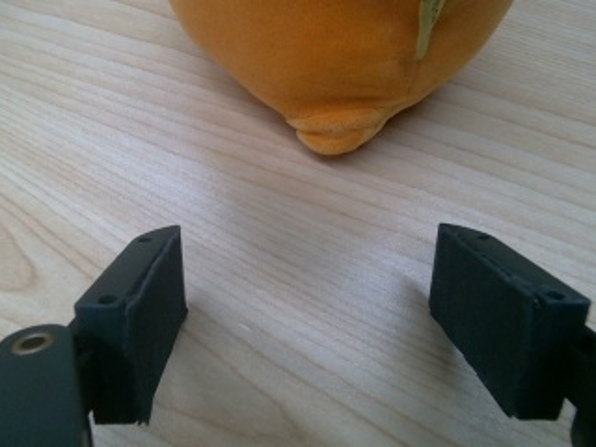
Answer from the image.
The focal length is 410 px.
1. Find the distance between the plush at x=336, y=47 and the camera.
9.7 cm
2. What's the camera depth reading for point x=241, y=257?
11.6 cm
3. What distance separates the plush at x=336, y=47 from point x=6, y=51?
14.4 cm
